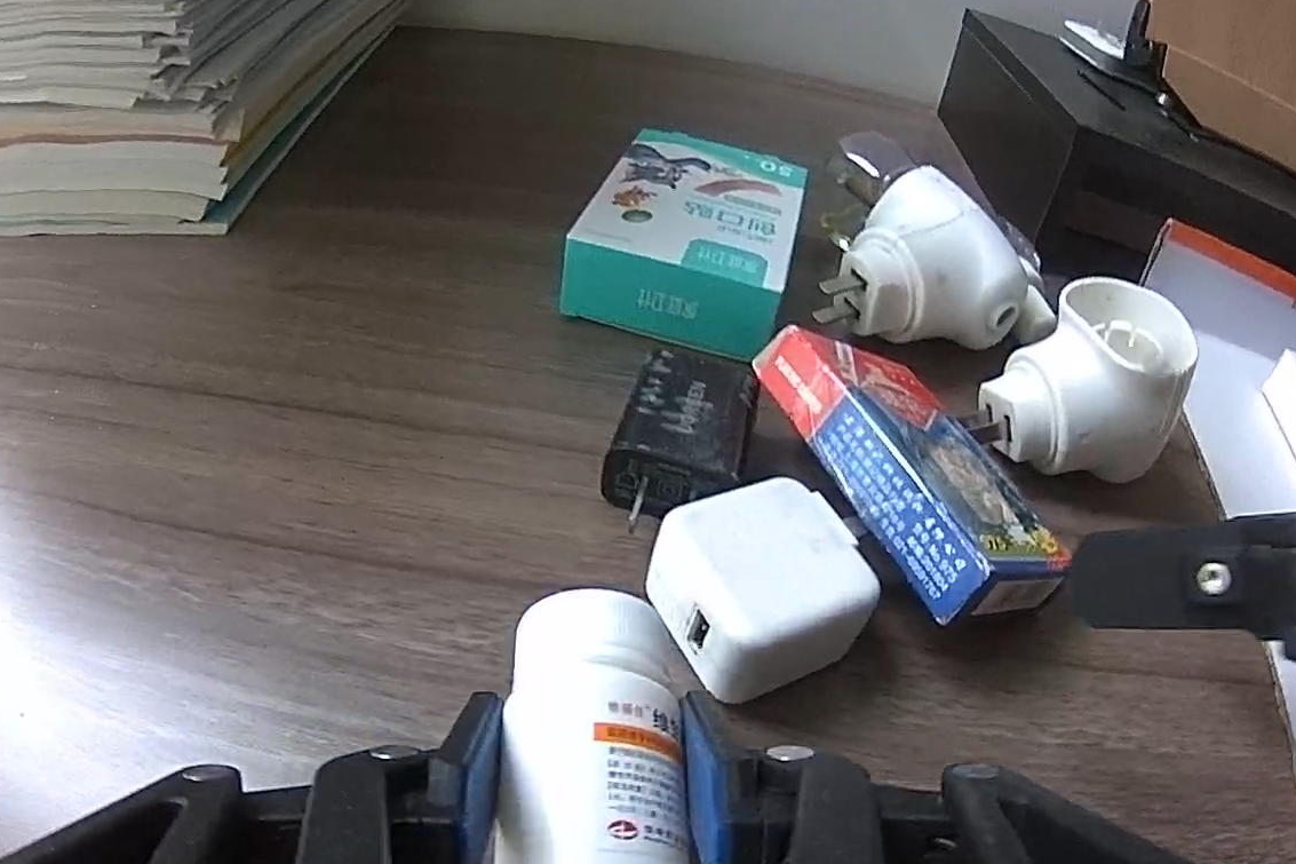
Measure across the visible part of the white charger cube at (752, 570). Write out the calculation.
Physical size ≈ 4.6 cm
Edge pixels: (711, 496), (809, 672)
Size in the image = sqrt((809 - 711)^2 + (672 - 496)^2) = 201 px
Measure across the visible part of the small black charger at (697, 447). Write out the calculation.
Physical size ≈ 3.4 cm
Edge pixels: (615, 431), (744, 457)
Size in the image = sqrt((744 - 615)^2 + (457 - 431)^2) = 132 px
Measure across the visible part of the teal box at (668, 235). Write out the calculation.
Physical size ≈ 7.0 cm
Edge pixels: (581, 214), (789, 266)
Size in the image = sqrt((789 - 581)^2 + (266 - 214)^2) = 214 px
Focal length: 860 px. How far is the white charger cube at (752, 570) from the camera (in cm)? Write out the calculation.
Depth = focal length * physical size / size in the image = 860 * 4.6 / 201 = 19.7 cm
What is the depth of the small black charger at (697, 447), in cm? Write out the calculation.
Depth = focal length * physical size / size in the image = 860 * 3.4 / 132 = 22.2 cm
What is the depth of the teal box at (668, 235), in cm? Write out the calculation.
Depth = focal length * physical size / size in the image = 860 * 7.0 / 214 = 28.1 cm
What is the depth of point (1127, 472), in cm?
24.3
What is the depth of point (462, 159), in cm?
35.6
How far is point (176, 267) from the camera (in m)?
0.288
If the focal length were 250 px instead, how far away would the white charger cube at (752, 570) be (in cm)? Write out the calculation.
Depth = focal length * physical size / size in the image = 250 * 4.6 / 201 = 5.7 cm
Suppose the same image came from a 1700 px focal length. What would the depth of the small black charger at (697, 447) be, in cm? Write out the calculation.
Depth = focal length * physical size / size in the image = 1700 * 3.4 / 132 = 43.8 cm
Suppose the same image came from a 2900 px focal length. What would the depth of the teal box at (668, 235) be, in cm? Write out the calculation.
Depth = focal length * physical size / size in the image = 2900 * 7.0 / 214 = 94.9 cm
